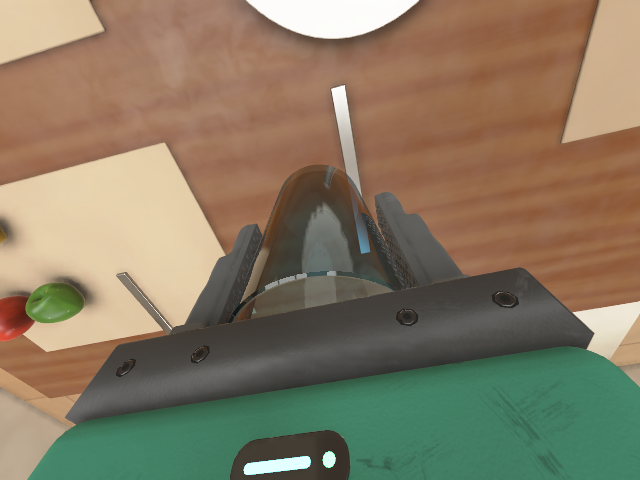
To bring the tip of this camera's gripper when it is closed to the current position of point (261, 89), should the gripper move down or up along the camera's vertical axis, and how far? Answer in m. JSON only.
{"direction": "up", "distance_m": 0.162}

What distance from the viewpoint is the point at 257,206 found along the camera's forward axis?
1.230ft

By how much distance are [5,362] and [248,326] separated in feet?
2.812

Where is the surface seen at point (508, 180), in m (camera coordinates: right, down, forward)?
(0.265, -0.084, 0.364)

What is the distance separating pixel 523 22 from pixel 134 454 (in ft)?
1.394

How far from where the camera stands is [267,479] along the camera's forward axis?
1.53 inches

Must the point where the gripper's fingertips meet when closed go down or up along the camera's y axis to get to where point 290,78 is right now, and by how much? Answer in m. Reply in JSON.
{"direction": "up", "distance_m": 0.172}

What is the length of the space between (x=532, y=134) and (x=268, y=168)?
343 millimetres

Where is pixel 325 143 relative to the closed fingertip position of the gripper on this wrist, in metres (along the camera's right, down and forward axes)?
(0.008, -0.113, 0.177)

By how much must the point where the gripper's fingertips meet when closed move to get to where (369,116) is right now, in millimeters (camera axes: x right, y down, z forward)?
(61, -140, 162)

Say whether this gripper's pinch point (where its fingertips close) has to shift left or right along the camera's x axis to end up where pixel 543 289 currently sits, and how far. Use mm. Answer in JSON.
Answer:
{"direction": "right", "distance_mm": 49}

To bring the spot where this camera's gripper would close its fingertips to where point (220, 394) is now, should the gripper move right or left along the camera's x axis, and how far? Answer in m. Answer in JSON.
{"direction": "left", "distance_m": 0.020}

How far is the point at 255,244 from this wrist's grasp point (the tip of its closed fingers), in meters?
0.038

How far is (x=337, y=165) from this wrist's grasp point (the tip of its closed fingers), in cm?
21.5

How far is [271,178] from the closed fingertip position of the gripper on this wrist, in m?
0.223

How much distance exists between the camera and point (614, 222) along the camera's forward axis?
40.7cm

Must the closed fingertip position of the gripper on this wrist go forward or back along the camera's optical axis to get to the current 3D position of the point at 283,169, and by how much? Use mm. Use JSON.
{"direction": "forward", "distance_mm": 194}

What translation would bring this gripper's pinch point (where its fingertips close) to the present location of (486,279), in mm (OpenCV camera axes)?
(40, 19, -92)

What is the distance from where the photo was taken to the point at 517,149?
341mm

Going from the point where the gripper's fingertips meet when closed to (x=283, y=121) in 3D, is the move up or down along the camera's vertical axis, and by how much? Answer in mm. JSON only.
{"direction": "up", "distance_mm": 135}
